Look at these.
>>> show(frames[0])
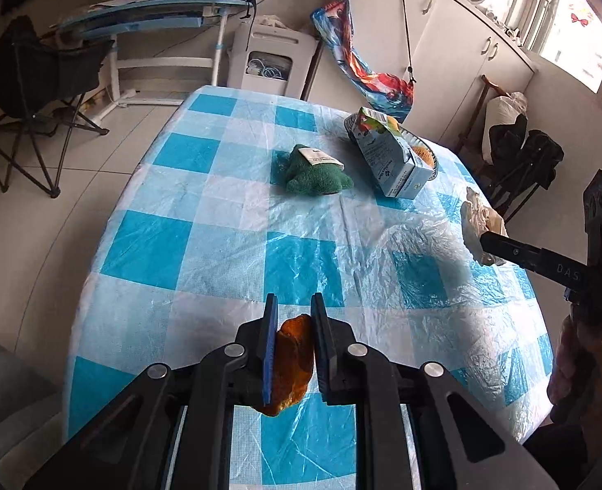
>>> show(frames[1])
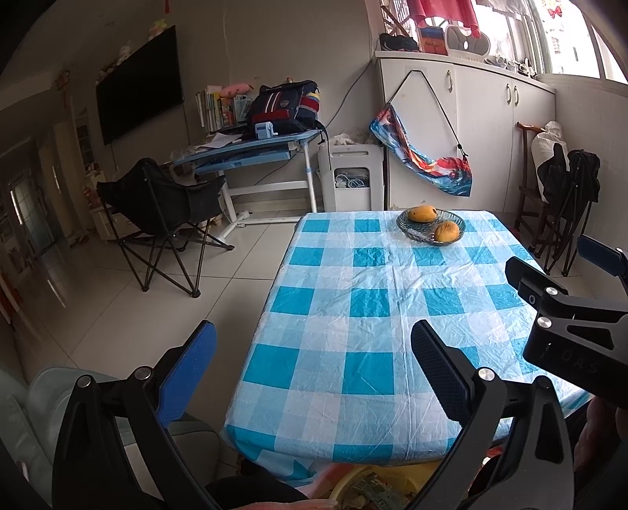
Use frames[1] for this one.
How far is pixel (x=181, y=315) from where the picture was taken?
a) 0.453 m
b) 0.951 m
b) 0.951 m
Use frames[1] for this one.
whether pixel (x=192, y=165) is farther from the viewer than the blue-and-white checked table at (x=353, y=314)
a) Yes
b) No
a) Yes
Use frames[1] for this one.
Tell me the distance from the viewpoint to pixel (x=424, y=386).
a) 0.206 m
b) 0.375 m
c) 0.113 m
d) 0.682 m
a) 0.206 m
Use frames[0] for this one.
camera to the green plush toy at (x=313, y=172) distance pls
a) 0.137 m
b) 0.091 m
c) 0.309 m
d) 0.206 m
d) 0.206 m
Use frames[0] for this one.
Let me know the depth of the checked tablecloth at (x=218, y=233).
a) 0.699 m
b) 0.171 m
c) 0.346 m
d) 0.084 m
b) 0.171 m
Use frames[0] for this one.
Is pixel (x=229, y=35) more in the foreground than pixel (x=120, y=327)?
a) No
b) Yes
a) No
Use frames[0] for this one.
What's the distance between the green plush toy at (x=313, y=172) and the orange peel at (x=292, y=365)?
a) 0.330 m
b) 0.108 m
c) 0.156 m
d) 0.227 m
c) 0.156 m
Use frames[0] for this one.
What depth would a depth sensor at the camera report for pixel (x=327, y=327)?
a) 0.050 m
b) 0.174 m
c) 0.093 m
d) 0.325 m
c) 0.093 m
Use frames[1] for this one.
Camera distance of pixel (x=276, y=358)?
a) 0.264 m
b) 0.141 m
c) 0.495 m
a) 0.264 m
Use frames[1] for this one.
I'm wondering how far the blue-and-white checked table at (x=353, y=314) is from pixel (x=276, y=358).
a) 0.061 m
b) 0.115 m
b) 0.115 m
